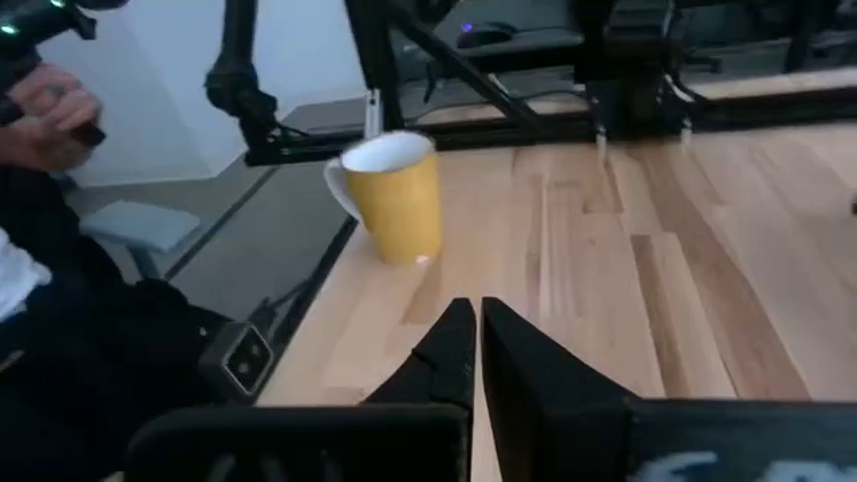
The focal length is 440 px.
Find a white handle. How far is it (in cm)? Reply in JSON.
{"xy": [335, 173], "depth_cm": 45.4}
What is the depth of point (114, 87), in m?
2.60
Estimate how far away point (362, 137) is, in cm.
73.4
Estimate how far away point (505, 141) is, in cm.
65.4
